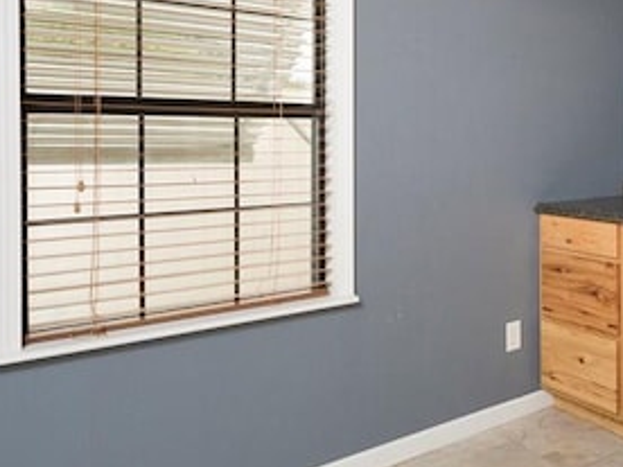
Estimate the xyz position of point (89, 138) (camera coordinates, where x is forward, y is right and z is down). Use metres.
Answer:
(2.10, -0.62, -0.29)

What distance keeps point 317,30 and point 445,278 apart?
3.59ft

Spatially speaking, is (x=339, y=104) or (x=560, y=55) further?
(x=560, y=55)

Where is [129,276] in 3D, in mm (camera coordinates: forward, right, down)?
(2194, -516, 115)

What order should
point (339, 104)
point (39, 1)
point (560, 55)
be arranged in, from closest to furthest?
point (39, 1), point (339, 104), point (560, 55)

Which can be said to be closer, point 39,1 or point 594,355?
point 39,1

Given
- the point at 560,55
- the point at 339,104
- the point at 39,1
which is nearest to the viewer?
the point at 39,1

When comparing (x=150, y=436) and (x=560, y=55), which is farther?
(x=560, y=55)

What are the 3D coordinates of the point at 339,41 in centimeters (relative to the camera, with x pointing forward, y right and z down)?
(232, 11, -69)

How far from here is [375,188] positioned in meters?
2.45

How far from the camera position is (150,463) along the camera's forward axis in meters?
2.24

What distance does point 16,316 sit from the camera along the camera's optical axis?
2029mm

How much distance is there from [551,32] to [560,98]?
305 millimetres

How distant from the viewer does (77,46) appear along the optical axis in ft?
6.70

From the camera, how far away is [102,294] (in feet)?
7.13

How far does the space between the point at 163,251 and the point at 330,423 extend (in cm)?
85

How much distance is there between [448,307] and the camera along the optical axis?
2652mm

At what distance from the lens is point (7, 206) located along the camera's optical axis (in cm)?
198

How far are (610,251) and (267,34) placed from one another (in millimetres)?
1545

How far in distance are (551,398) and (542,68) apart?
1512 millimetres

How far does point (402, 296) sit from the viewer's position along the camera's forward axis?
8.38 feet

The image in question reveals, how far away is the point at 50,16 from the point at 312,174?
0.93m

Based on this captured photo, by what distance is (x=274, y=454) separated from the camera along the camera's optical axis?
2400 mm
